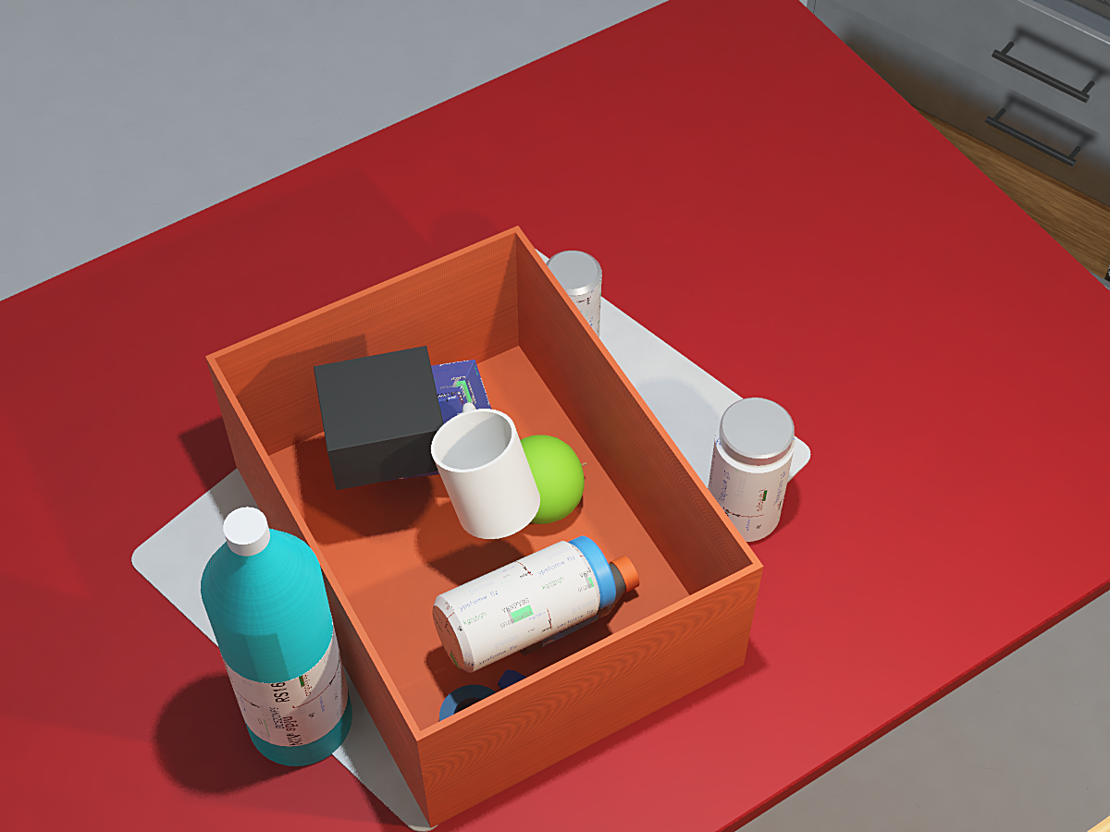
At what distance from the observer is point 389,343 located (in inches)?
60.73

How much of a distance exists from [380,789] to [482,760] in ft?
0.386

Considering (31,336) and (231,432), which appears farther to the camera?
(31,336)

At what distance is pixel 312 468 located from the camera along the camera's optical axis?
156.9 cm

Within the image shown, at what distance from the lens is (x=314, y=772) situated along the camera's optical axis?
140.5 cm

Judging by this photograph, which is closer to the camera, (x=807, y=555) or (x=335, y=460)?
(x=335, y=460)

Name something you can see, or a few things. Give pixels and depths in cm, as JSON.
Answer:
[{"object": "jar", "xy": [523, 603], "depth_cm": 135.7}]

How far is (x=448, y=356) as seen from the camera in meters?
1.604

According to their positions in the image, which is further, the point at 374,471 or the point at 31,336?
the point at 31,336

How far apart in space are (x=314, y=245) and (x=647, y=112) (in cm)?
39.4

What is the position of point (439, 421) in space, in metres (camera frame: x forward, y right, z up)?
(1.393, -0.094, -0.004)

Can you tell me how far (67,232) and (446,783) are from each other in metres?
1.807

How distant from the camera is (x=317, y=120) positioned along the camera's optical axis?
3.010m

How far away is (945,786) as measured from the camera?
2.297m

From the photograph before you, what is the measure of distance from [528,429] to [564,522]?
0.353 feet

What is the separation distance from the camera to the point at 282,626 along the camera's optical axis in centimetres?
121.6

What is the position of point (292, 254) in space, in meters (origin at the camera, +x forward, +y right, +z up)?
(1.724, -0.266, 0.164)

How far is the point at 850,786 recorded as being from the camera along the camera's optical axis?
2297mm
